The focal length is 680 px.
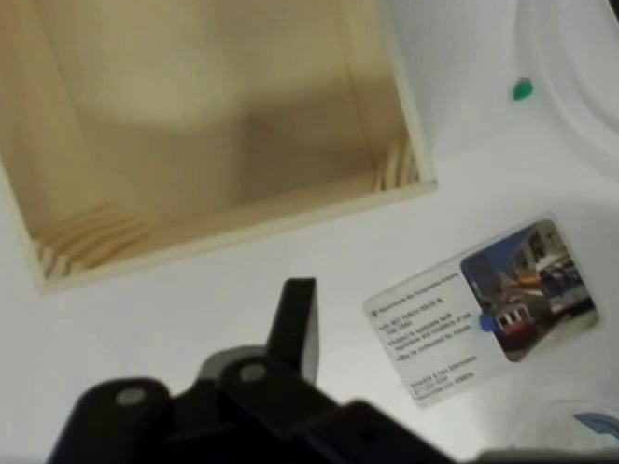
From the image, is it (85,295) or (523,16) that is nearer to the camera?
(523,16)

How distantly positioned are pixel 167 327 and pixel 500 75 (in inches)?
6.57

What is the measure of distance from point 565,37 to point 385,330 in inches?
5.26

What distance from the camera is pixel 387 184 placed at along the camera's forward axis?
0.690ft

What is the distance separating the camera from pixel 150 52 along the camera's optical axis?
0.26 metres

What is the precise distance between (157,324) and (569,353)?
6.65 inches

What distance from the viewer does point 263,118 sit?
262 millimetres

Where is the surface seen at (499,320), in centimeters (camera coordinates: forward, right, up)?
(27.2, 7.7, -3.6)

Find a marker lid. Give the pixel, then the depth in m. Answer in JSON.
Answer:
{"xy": [578, 47], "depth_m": 0.244}

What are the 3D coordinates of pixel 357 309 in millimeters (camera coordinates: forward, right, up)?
(278, 20, -31)

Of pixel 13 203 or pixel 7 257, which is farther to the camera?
pixel 7 257

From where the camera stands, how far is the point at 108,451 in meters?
0.10

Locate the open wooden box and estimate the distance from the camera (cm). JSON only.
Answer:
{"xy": [241, 226], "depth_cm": 21.4}

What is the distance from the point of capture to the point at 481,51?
249 millimetres

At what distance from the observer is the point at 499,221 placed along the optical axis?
0.26 metres

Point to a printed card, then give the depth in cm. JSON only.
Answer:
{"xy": [428, 346], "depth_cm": 27.9}

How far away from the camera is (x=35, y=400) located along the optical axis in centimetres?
30.5

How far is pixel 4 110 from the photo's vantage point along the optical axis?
0.765ft

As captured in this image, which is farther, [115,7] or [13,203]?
[115,7]

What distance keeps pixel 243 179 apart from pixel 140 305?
69mm
